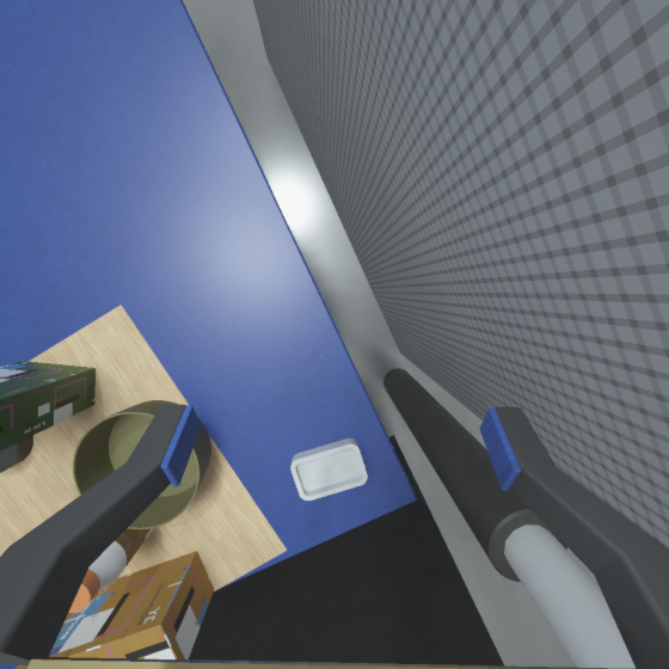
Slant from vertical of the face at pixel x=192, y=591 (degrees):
0
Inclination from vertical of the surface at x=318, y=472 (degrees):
90
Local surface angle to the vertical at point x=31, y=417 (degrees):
0
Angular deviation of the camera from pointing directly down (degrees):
7
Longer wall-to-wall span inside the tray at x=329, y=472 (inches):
3
